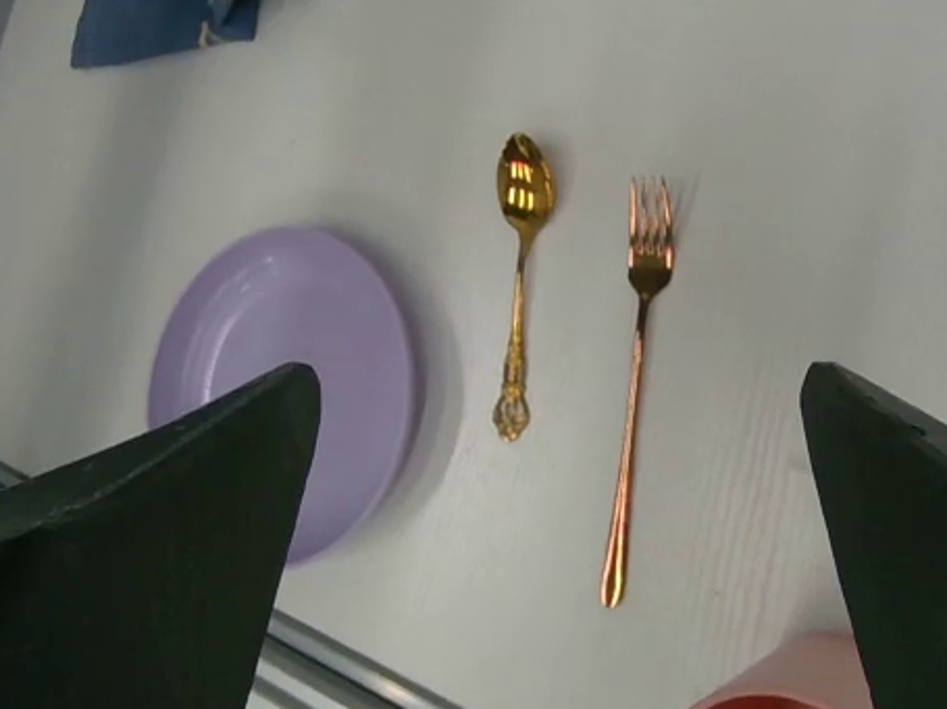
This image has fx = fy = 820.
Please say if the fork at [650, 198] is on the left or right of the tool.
Right.
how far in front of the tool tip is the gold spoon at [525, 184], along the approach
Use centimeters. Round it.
23 cm.
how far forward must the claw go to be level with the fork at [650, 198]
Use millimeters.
219 mm.
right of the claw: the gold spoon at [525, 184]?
Nope.
